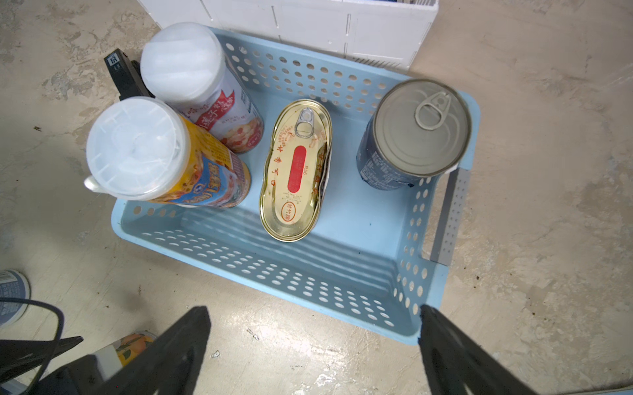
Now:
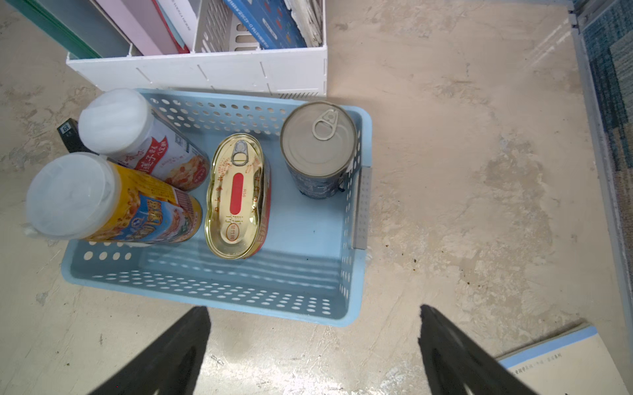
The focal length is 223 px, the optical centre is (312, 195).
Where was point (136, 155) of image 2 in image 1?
[201, 109]
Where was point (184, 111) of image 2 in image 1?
[248, 62]
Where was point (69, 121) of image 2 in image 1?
[117, 53]
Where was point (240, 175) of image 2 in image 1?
[303, 148]
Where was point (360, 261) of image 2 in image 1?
[441, 278]
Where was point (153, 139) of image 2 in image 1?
[222, 93]
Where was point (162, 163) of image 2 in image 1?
[223, 120]
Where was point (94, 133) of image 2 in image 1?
[158, 75]
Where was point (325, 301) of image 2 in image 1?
[378, 304]
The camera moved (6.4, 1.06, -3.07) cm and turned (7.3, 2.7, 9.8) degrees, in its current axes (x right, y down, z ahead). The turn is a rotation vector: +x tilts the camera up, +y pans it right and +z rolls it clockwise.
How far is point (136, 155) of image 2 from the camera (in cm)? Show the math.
Match in image 1: (201, 109)
Lens distortion: small
Without the rotation = (201, 109) rotated by (-7.3, -2.7, -9.8) degrees = (181, 159)
Disparity in x = 181 - 136 = 45 px
Pixels from centre = 181 - 312 = -131 px
Depth = (focal length · move right - pixels from centre · move ahead) / disparity = (223 · 6.4 - (-131) · (-3.07)) / 45 = (1427.2 - 402.17) / 45 = 1025.03 / 45 = 22.8 cm
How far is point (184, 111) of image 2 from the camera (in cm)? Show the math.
Match in image 1: (248, 62)
Lens distortion: small, but non-square pixels can throw off triangulation
Depth ≈ 29.6 cm
